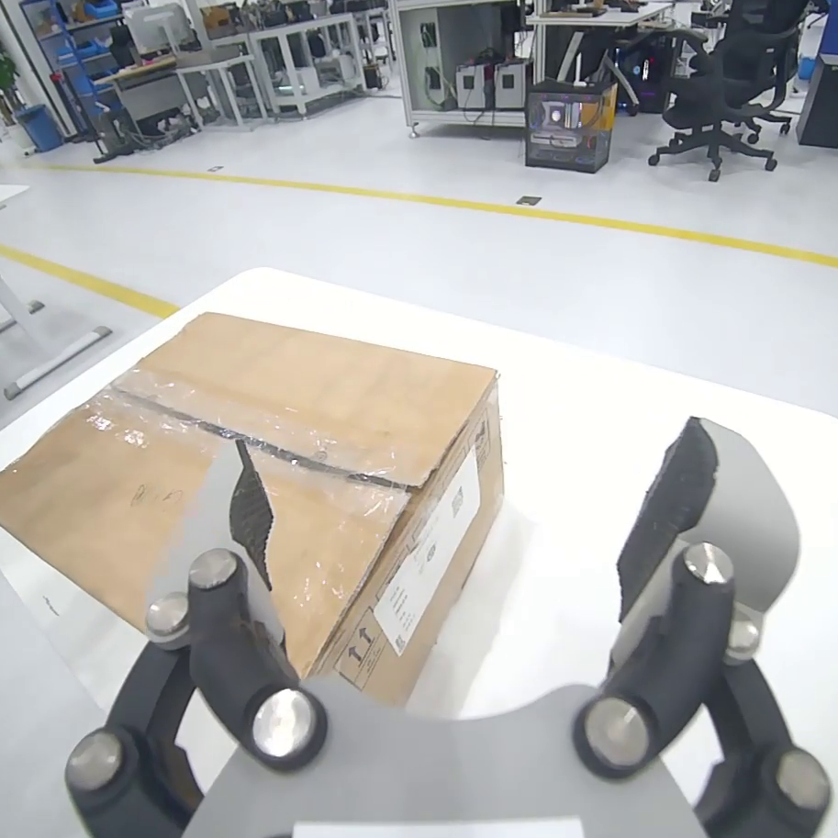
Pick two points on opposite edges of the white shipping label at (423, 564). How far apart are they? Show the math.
True size ~ 12.7 cm
Opposite edges: (386, 635), (477, 463)
Size in pixels = sqrt((477 - 386)**2 + (635 - 463)**2) = 195 px
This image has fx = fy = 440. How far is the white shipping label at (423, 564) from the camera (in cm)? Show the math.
Depth = focal length * true size / size in pixels = 440 * 12.7 / 195 = 28.7 cm
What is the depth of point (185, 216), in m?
2.77
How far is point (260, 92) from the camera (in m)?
4.21
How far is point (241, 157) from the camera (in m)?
3.52
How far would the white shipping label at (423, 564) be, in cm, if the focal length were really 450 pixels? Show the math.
Depth = focal length * true size / size in pixels = 450 * 12.7 / 195 = 29.3 cm
